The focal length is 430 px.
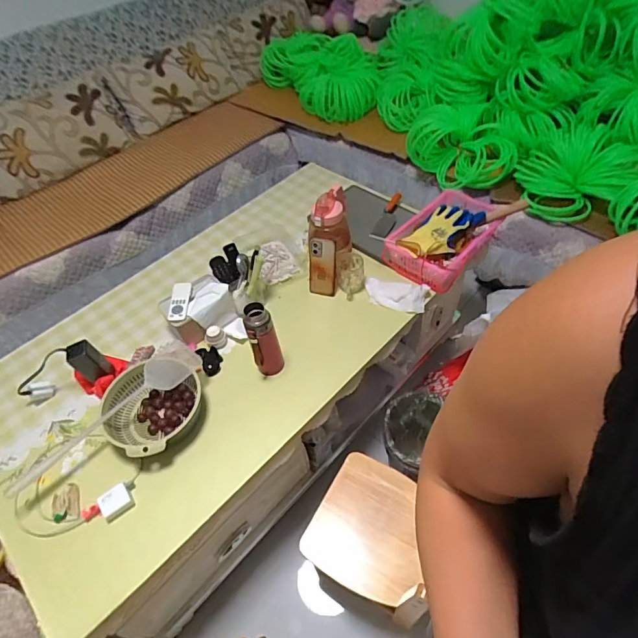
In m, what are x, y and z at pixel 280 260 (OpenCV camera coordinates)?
(-0.122, -0.185, 1.344)

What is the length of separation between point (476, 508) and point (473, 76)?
7.132 ft

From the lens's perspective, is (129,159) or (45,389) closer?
(45,389)

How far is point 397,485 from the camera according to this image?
108.5cm

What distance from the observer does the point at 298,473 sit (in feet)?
3.92

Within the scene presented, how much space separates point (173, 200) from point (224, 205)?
9.45 inches

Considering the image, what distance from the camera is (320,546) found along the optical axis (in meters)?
1.01

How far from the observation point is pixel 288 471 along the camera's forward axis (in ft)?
3.77

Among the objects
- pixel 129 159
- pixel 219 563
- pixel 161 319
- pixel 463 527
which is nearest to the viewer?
pixel 463 527

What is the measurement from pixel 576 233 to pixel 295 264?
102.1 centimetres

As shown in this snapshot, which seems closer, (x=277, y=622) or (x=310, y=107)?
(x=277, y=622)

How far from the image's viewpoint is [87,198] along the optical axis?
203.3cm

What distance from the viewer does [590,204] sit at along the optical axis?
1.50m

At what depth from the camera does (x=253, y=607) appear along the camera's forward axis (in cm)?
123.6

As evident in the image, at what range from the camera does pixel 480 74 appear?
202.0 centimetres

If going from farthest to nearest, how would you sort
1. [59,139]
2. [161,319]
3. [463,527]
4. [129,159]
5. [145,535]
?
1. [129,159]
2. [59,139]
3. [161,319]
4. [145,535]
5. [463,527]

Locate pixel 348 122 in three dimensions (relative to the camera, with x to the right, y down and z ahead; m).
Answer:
(0.151, -1.004, 2.182)

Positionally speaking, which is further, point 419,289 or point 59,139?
point 59,139

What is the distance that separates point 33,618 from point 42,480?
27.1 cm

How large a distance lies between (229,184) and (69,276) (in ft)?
2.70

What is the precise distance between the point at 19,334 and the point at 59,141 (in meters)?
0.87

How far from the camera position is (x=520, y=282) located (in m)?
1.71

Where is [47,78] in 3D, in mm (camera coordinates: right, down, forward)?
(-1203, -1065, 1889)
